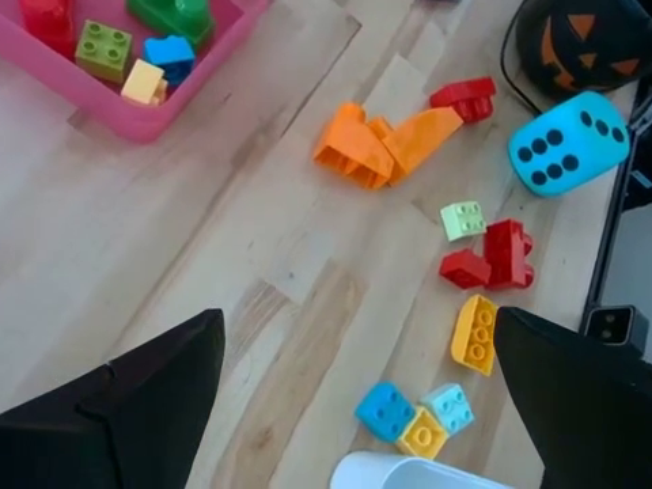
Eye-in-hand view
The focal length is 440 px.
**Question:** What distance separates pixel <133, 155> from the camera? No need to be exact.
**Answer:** roughly 33 cm

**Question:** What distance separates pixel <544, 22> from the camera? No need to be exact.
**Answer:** roughly 48 cm

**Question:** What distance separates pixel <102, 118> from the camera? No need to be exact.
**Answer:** roughly 31 cm

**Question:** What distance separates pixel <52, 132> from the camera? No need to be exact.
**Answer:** roughly 31 cm

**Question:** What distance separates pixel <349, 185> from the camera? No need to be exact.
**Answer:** roughly 39 cm

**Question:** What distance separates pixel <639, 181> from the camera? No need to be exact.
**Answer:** roughly 76 cm

